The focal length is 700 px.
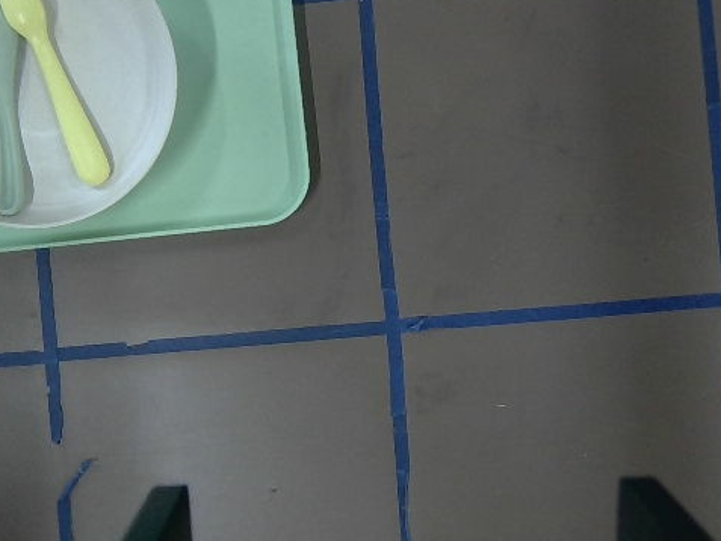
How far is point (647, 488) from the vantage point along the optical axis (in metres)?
0.14

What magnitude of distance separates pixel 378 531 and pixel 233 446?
12.0 centimetres

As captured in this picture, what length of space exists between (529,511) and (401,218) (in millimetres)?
227

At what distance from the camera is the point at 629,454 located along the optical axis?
0.50m

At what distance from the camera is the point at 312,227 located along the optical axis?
0.49 meters

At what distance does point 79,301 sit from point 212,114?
16.3 centimetres

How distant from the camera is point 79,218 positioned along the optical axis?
1.564 feet

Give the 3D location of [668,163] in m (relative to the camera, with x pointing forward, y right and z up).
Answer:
(0.491, 0.215, 0.074)

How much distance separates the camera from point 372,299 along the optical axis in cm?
49.6

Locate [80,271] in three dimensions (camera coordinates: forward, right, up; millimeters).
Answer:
(493, -198, -1)

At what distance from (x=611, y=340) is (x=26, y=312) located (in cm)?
41.4

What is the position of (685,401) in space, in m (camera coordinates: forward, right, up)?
(0.502, 0.229, -0.092)

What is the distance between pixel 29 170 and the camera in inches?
19.26

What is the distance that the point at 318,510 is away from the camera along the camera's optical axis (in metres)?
0.51

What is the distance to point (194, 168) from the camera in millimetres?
489

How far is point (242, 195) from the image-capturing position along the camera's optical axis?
48.9 centimetres

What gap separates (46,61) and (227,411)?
0.28 m

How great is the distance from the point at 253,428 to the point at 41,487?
0.518 feet
